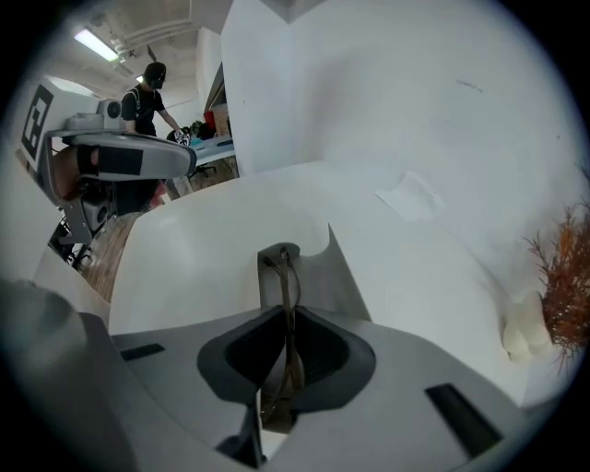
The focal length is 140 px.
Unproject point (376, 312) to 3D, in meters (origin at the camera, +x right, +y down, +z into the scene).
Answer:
(0.097, 0.089, 0.138)

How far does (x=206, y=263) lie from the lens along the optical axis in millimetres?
181

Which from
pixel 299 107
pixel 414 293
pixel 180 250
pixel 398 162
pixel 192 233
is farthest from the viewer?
pixel 299 107

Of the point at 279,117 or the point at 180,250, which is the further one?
the point at 279,117

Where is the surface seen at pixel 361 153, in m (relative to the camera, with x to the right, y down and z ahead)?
(0.185, -0.226, 0.326)

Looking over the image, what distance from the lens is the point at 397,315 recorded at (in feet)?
0.433

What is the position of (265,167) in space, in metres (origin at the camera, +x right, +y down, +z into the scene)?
(-0.133, -0.317, 0.595)

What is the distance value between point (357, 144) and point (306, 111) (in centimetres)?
25.6

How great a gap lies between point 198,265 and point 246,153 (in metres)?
0.592

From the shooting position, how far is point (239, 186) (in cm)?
32.5

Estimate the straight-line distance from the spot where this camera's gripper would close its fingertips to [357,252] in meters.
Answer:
0.138

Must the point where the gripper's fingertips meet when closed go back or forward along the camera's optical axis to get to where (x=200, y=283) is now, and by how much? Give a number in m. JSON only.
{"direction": "forward", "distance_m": 0.054}

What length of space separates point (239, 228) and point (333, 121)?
416 millimetres

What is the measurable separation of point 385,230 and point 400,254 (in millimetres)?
54

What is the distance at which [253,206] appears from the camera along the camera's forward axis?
268 millimetres

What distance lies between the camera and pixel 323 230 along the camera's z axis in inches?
8.89

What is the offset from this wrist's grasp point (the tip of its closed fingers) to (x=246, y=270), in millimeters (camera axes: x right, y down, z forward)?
(-56, -8, 69)

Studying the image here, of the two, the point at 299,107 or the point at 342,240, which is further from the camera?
the point at 299,107

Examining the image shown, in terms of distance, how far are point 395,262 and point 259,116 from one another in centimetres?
64.0

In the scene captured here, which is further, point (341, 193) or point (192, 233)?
point (341, 193)

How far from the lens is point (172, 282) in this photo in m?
0.158

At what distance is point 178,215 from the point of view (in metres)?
0.254

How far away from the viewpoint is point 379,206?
0.269m

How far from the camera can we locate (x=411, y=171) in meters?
0.236

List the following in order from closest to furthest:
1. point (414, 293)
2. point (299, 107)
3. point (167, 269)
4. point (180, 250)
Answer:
1. point (414, 293)
2. point (167, 269)
3. point (180, 250)
4. point (299, 107)

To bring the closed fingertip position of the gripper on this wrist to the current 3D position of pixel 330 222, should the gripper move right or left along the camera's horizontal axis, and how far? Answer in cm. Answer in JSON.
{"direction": "right", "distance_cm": 7.1}

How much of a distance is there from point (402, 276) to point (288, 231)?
0.185 meters
